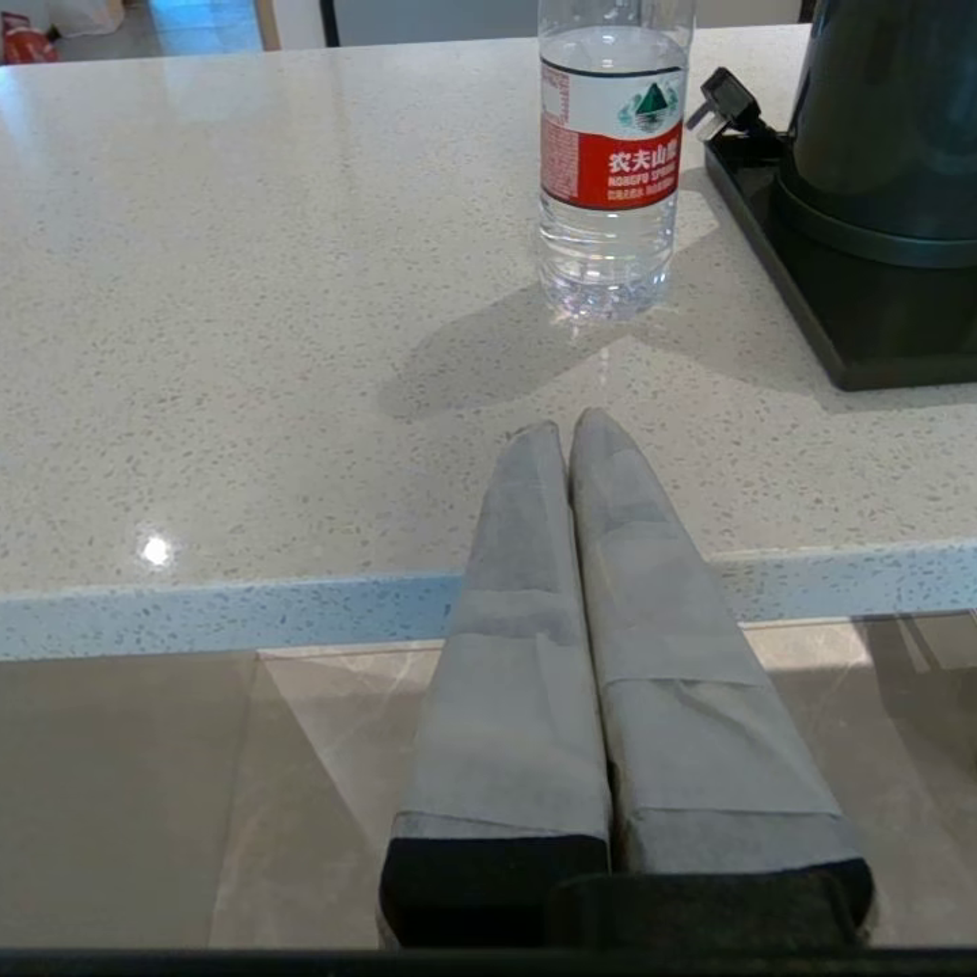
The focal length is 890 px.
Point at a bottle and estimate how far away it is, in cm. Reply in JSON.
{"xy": [612, 42], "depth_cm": 34.9}
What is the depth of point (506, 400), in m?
0.396
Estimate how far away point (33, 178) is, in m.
0.593
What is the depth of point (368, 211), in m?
0.536
